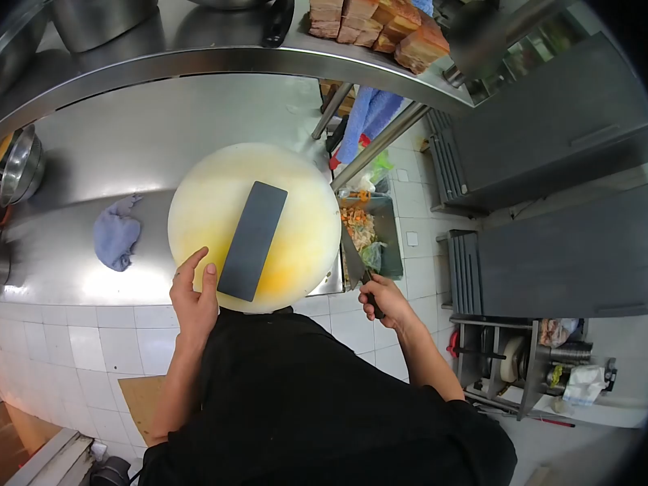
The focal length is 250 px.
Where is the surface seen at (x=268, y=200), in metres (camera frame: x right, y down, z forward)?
(-0.104, -0.081, 0.460)

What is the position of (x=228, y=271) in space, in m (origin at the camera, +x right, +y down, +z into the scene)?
(-0.173, 0.051, 0.425)

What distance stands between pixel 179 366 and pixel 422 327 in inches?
17.14

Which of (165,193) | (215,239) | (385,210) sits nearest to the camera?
(215,239)

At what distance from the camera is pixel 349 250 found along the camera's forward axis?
60.1 cm

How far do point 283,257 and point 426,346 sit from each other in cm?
32.6

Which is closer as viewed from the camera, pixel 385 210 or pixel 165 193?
pixel 165 193

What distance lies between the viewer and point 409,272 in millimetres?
1673

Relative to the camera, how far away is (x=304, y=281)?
50.2 centimetres

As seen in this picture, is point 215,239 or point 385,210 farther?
point 385,210

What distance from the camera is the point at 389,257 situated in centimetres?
101.7

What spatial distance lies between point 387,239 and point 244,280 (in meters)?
0.73

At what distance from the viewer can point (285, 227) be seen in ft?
1.63

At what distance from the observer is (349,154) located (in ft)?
1.87

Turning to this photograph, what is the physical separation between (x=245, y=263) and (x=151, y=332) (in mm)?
1125

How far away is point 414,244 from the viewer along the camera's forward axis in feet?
5.62

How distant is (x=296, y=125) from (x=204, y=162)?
1.052ft

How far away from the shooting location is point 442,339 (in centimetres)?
162.6

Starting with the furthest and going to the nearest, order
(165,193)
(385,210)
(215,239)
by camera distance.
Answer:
(385,210) → (165,193) → (215,239)

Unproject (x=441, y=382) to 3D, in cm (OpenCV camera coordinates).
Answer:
(21.5, 24.1, 35.7)

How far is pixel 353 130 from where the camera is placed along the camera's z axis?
0.52 meters

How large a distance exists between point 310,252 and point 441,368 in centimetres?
34.6
